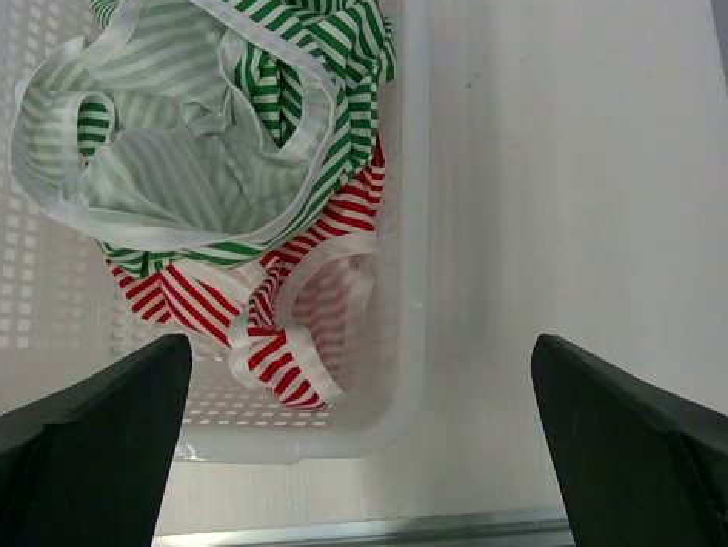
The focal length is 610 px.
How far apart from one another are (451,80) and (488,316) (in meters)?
0.170

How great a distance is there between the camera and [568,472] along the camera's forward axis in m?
0.126

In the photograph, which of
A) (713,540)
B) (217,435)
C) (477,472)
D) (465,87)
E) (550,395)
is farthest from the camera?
(465,87)

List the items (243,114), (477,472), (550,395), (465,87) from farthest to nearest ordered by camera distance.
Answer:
(465,87)
(477,472)
(243,114)
(550,395)

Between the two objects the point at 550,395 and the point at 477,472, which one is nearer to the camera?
the point at 550,395

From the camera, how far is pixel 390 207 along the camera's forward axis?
349 millimetres

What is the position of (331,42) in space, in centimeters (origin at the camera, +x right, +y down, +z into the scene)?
(-1.7, -12.5, 32.5)

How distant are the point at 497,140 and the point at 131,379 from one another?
35.6cm

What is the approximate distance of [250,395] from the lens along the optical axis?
14.31 inches

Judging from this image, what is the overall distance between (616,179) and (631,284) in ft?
0.239

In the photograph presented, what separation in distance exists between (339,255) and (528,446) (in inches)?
7.01

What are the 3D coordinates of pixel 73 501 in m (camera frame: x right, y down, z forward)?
(-0.044, 0.035, 0.091)

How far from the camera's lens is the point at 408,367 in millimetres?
304

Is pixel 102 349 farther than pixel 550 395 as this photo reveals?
Yes

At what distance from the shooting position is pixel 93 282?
1.377ft

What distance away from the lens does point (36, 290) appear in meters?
0.375

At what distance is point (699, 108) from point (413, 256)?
0.256m

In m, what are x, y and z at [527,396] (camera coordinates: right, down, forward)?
(0.108, 0.082, 0.399)

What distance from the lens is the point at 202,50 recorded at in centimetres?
33.1

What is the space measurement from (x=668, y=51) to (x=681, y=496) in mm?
424

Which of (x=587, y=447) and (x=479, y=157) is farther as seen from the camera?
(x=479, y=157)

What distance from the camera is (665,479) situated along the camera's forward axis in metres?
0.085

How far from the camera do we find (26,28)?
1.217 feet
